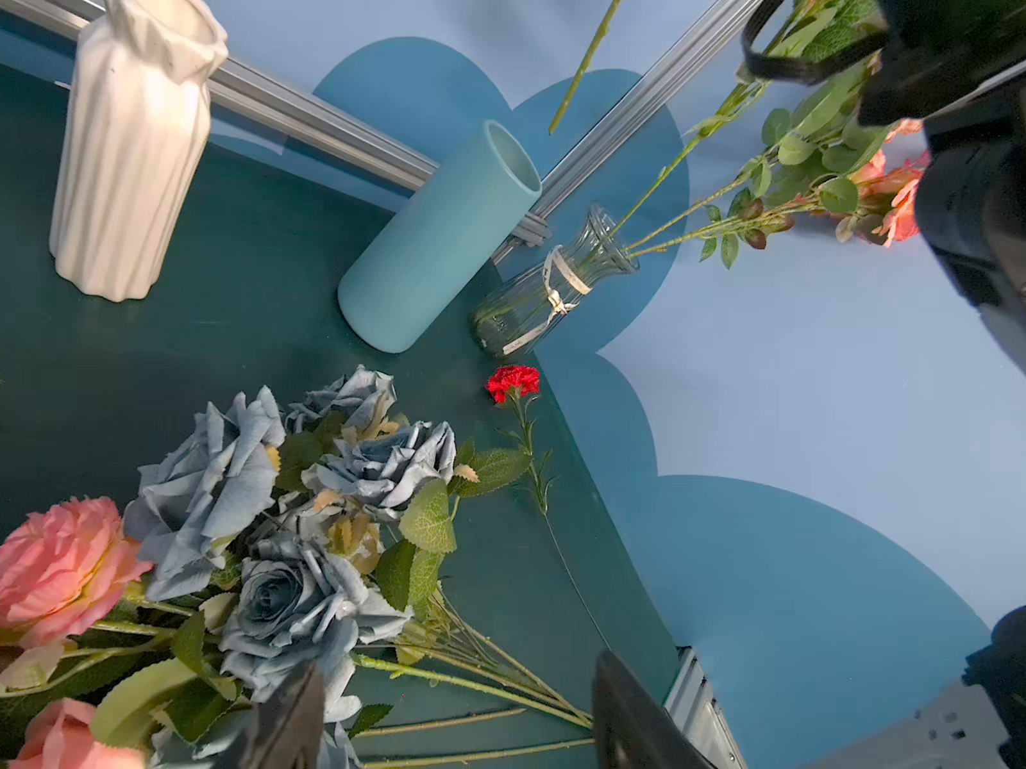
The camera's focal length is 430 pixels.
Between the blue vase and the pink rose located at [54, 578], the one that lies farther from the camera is the blue vase.
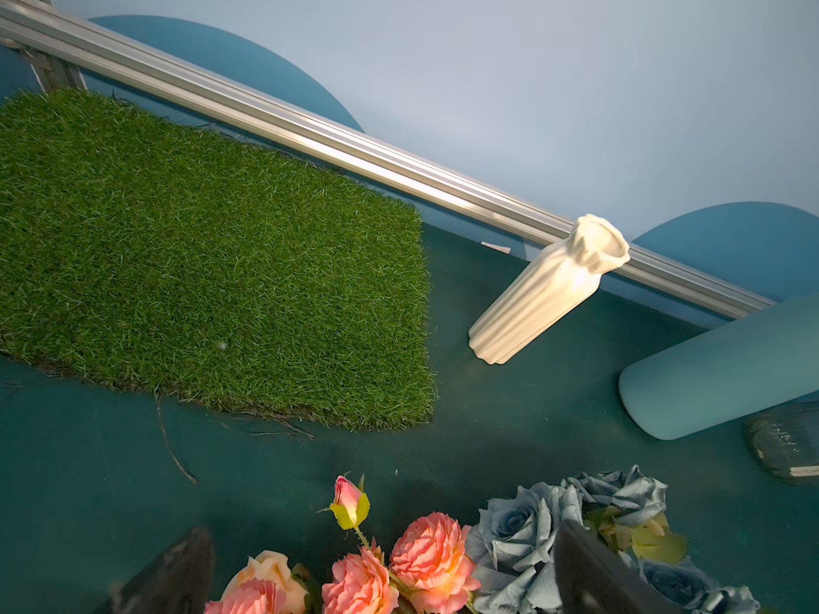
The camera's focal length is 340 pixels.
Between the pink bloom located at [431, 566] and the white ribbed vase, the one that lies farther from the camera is the white ribbed vase.
